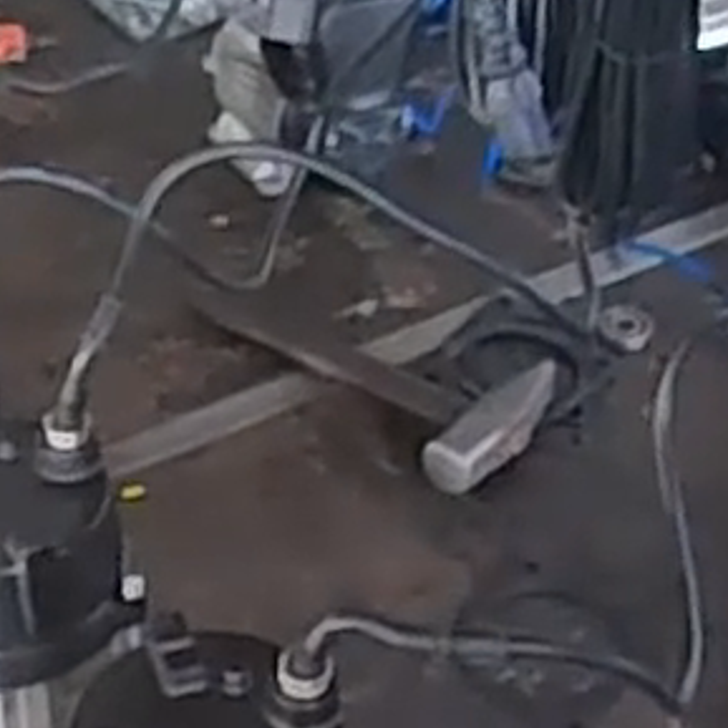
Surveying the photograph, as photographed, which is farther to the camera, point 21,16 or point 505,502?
point 21,16

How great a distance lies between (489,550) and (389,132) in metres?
0.407

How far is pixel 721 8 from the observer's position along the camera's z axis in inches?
66.09

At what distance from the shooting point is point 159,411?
1.262m

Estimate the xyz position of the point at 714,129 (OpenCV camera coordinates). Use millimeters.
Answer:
(294, -197, 1498)

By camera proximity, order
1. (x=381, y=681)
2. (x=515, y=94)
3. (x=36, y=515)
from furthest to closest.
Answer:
1. (x=381, y=681)
2. (x=36, y=515)
3. (x=515, y=94)

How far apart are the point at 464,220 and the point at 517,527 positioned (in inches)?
16.66

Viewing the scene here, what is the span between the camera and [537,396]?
124.8cm

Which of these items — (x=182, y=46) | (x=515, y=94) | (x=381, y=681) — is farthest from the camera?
(x=182, y=46)

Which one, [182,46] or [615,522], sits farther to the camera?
[182,46]

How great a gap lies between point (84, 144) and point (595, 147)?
34.92 inches

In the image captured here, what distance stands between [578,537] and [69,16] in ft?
2.766

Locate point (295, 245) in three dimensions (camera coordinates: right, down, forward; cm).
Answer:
(-5.5, -9.6, 143.7)

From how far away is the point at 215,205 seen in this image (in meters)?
1.455

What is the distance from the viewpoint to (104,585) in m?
0.831

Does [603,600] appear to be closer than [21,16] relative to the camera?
Yes

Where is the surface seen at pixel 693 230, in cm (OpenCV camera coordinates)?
(27.2, -11.0, 147.5)

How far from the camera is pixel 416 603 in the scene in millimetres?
1149

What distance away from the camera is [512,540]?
118.4 centimetres

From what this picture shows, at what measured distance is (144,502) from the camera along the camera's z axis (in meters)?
1.195

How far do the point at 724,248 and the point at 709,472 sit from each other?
0.801ft

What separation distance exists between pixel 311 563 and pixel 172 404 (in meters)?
0.171

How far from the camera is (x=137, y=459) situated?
1223 millimetres
